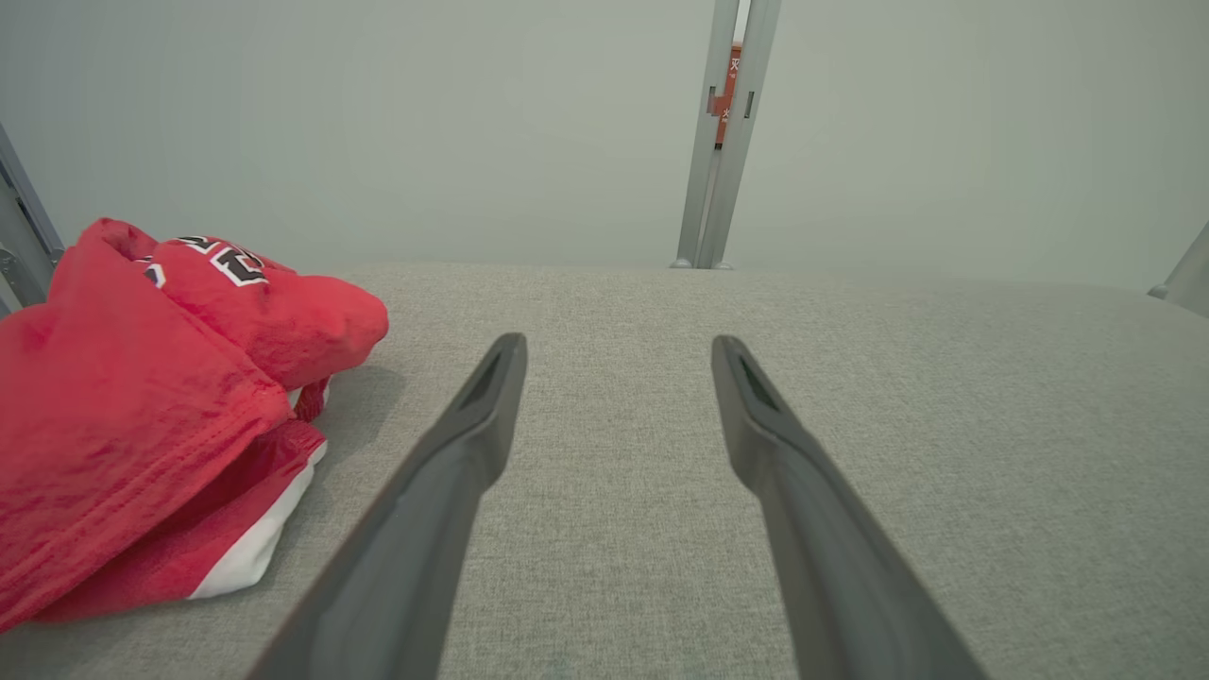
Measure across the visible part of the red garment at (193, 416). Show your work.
Actual size ≈ 15.0 cm
Opposite edges: (193, 238), (193, 596)
Apparent size = 596 − 238 = 358 px
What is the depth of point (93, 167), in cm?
62.5
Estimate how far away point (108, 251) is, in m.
0.191
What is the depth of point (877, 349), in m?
0.336
